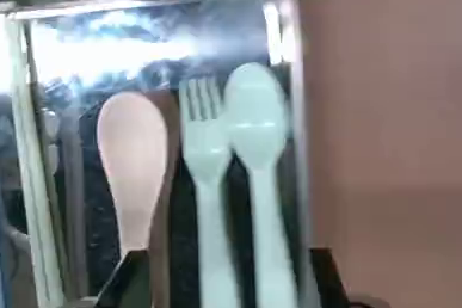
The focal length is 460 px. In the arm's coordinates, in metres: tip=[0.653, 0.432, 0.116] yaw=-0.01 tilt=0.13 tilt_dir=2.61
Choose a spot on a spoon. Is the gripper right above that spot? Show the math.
Spoon: at (253, 97)
Where the gripper would land: (261, 194)
Offset right in the picture: about -0.004 m
Offset up in the picture: about 0.052 m
Picture right, in the arm's axes = (cos(yaw), sin(yaw)) = (cos(-0.01), sin(-0.01)) = (1.000, -0.010)
Picture up, in the arm's axes = (-sin(yaw), cos(yaw)) = (0.010, 1.000)
Move = offset right * picture right + offset up * picture up = -0.004 * (1.000, -0.010) + 0.052 * (0.010, 1.000) = (-0.003, 0.052) m
Goal = tip + move = (0.653, 0.432) + (-0.003, 0.052) = (0.650, 0.484) m
Length of the move = sqrt((-0.003)^2 + 0.052^2) = 0.052 m
Lined up (within 0.02 m)? 0.052 >= 0.02, so no
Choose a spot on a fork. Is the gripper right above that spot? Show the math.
Fork: at (205, 148)
Where the gripper would land: (261, 194)
Offset right in the picture: about -0.030 m
Offset up in the picture: about 0.024 m
Picture right, in the arm's axes = (cos(yaw), sin(yaw)) = (cos(-0.01), sin(-0.01)) = (1.000, -0.010)
Picture up, in the arm's axes = (-sin(yaw), cos(yaw)) = (0.010, 1.000)
Move = offset right * picture right + offset up * picture up = -0.030 * (1.000, -0.010) + 0.024 * (0.010, 1.000) = (-0.030, 0.024) m
Goal = tip + move = (0.653, 0.432) + (-0.030, 0.024) = (0.623, 0.456) m
Length of the move = sqrt((-0.030)^2 + 0.024^2) = 0.038 m
Lined up (within 0.02 m)? 0.038 >= 0.02, so no
